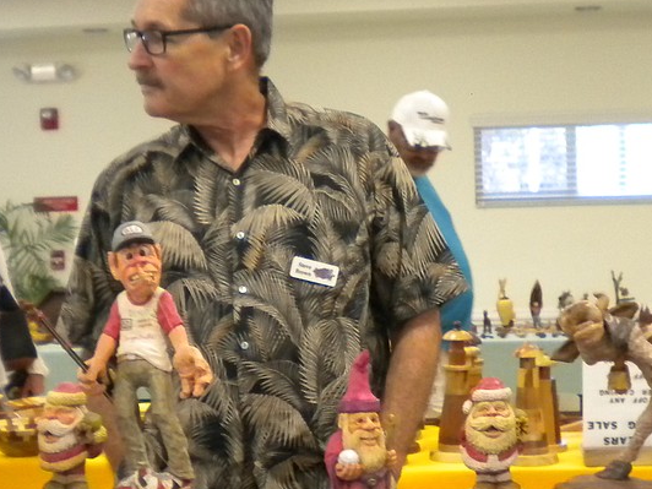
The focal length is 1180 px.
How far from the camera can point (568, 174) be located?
940cm

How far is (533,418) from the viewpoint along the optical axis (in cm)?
308

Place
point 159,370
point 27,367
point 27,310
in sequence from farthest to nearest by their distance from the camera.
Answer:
point 27,367 > point 27,310 > point 159,370

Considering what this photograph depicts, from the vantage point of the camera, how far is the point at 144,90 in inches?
73.5

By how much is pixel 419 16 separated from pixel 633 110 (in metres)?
1.81

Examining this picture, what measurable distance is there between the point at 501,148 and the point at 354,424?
26.8 feet

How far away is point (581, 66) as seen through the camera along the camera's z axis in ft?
30.5

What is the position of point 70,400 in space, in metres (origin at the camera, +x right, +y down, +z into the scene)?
(-0.35, 0.21, 1.60)

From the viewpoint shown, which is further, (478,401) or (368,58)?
(368,58)

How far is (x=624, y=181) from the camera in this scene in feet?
30.6

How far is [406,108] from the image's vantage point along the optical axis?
403cm

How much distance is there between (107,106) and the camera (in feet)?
32.4

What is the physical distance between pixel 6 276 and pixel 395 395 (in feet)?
6.98

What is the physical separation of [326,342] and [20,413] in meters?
1.35

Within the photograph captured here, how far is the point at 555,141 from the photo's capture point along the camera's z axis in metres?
9.41

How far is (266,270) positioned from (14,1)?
7.90m

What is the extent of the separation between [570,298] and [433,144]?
4.10 m

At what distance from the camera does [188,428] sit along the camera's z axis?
6.17 feet

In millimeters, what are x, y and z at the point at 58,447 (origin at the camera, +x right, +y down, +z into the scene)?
(-355, 270, 1559)

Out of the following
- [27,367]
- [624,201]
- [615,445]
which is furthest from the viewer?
[624,201]

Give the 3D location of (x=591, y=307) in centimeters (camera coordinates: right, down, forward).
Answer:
(35, 8, 157)

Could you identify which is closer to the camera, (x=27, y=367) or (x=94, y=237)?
(x=94, y=237)

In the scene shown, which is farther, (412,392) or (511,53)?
(511,53)
